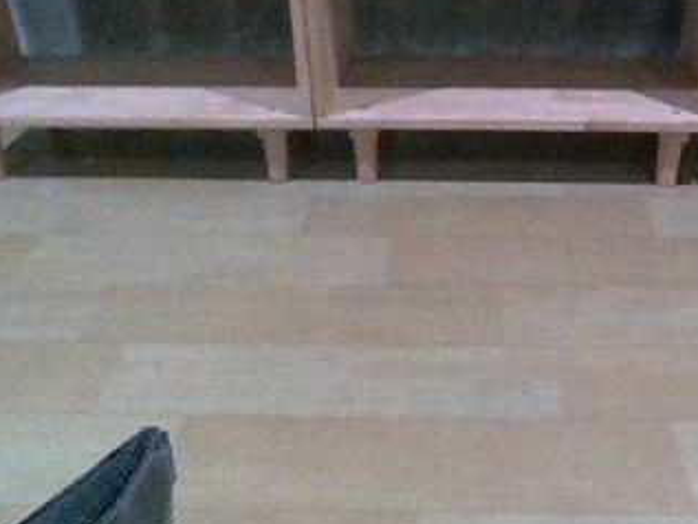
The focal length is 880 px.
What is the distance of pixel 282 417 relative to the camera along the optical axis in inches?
35.81

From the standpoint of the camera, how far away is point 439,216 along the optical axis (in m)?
1.272

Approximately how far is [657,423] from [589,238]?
385 mm

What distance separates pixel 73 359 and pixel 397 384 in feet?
1.200

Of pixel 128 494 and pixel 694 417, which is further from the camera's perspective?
pixel 694 417

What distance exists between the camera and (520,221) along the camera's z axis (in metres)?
1.245

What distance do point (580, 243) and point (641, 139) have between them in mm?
408

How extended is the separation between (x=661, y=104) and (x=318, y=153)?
1.866 feet

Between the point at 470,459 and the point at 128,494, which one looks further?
the point at 470,459

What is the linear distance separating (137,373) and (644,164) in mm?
877

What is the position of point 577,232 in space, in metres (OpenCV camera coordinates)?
(0.323, -0.042, 1.209)

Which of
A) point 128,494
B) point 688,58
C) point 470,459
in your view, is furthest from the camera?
point 688,58

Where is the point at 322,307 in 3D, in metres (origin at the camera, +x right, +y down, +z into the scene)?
(-0.029, 0.055, 1.076)

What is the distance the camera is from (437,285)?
1.106 meters

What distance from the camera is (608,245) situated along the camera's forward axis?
1.172 meters

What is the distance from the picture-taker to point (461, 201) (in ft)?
4.308

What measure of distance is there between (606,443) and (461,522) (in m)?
0.177

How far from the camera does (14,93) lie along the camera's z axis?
147.6 centimetres

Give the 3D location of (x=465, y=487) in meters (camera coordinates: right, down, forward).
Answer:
(0.109, 0.210, 0.806)

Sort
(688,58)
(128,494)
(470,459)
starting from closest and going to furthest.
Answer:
(128,494), (470,459), (688,58)

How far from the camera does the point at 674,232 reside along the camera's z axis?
3.915 ft

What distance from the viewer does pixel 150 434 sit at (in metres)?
0.106
